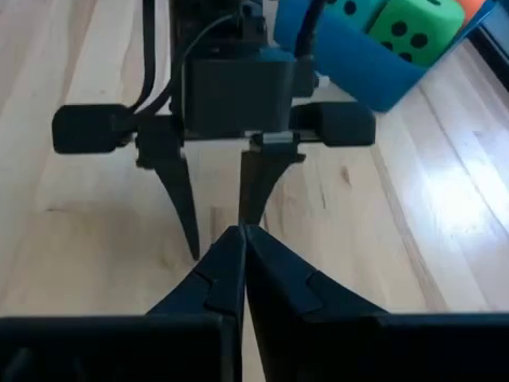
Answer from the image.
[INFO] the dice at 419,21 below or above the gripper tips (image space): Above
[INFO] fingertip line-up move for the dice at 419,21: Right by 20.5 centimeters, up by 8.9 centimeters
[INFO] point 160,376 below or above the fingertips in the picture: Below
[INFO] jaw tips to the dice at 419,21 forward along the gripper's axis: 31.5 centimeters
